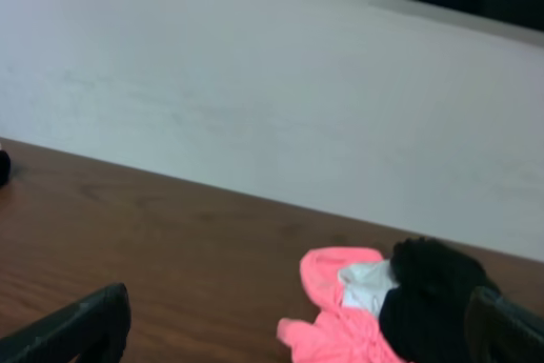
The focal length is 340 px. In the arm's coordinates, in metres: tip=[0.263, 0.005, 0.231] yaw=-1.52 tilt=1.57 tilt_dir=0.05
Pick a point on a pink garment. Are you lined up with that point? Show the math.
Pink garment: pixel (341, 350)
Going straight down, the gripper lands: below the image
Gap right in the image ≈ 0.079 m
Gap up in the image ≈ 0.178 m
Image right, in the arm's axes = (cos(yaw), sin(yaw)) = (cos(-1.52), sin(-1.52)) = (0.051, -0.999)
Image up, in the arm's axes = (-sin(yaw), cos(yaw)) = (0.999, 0.051)
Move = gap right × image right + gap up × image up = 0.079 × (0.051, -0.999) + 0.178 × (0.999, 0.051) = (0.182, -0.070) m
New position = tip + move = (0.263, 0.005) + (0.182, -0.070) = (0.445, -0.065) m
Distance to move = √(0.182² + (-0.070)²) = 0.195 m
Lined up (within 0.02 m)? 0.195 ≥ 0.02, so no
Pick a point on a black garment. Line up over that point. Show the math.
Black garment: pixel (440, 275)
Going straight down, the gripper lands: below the image
Gap right in the image ≈ 0.192 m
Gap up in the image ≈ 0.250 m
Image right, in the arm's axes = (cos(yaw), sin(yaw)) = (cos(-1.52), sin(-1.52)) = (0.051, -0.999)
Image up, in the arm's axes = (-sin(yaw), cos(yaw)) = (0.999, 0.051)
Move = gap right × image right + gap up × image up = 0.192 × (0.051, -0.999) + 0.250 × (0.999, 0.051) = (0.260, -0.179) m
New position = tip + move = (0.263, 0.005) + (0.260, -0.179) = (0.523, -0.174) m
Distance to move = √(0.260² + (-0.179)²) = 0.316 m
Lined up already (within 0.02 m)? 0.316 ≥ 0.02, so no
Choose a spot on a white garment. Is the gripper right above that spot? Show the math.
White garment: pixel (367, 280)
Going straight down, the gripper lands: below the image
Gap right in the image ≈ 0.123 m
Gap up in the image ≈ 0.283 m
Image right, in the arm's axes = (cos(yaw), sin(yaw)) = (cos(-1.52), sin(-1.52)) = (0.051, -0.999)
Image up, in the arm's axes = (-sin(yaw), cos(yaw)) = (0.999, 0.051)
Move = gap right × image right + gap up × image up = 0.123 × (0.051, -0.999) + 0.283 × (0.999, 0.051) = (0.289, -0.108) m
New position = tip + move = (0.263, 0.005) + (0.289, -0.108) = (0.552, -0.103) m
Distance to move = √(0.289² + (-0.108)²) = 0.309 m
Lined up (within 0.02 m)? 0.309 ≥ 0.02, so no
